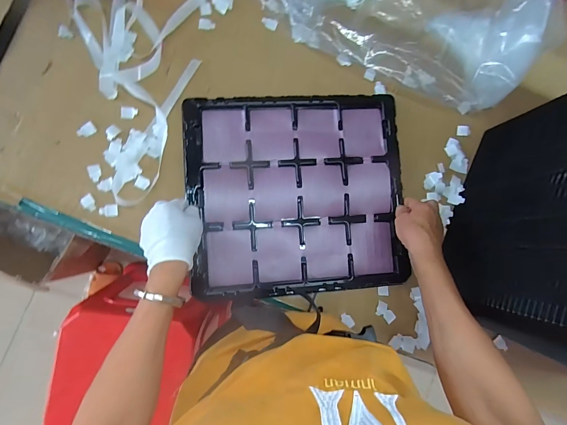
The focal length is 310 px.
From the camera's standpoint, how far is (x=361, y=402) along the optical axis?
233 millimetres

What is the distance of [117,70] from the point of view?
481mm

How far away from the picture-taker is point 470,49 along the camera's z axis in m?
0.551

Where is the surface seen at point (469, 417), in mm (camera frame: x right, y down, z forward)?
(187, 207, 314)

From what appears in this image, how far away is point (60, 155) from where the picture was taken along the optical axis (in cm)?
49.1

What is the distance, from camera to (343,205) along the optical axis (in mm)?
531

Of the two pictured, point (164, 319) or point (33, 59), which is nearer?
point (164, 319)

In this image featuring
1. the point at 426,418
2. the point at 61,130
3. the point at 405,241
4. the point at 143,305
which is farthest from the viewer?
the point at 61,130

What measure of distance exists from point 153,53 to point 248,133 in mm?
195

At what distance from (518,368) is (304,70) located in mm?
727

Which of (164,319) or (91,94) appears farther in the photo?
(91,94)

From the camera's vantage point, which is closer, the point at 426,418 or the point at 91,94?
the point at 426,418

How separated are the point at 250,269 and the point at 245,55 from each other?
1.196ft

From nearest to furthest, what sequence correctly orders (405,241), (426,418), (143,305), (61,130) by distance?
(426,418)
(143,305)
(405,241)
(61,130)

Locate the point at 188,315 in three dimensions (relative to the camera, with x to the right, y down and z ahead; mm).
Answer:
(-235, 255, 767)

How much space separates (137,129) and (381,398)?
1.635 ft

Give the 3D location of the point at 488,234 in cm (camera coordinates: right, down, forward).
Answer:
(29.3, 3.1, 44.6)

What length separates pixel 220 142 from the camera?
1.699ft

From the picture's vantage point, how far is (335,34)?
19.17 inches

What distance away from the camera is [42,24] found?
0.487 metres

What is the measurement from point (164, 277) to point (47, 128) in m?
0.331

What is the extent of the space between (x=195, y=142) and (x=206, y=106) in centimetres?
6.2

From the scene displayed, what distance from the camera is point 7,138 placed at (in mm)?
484
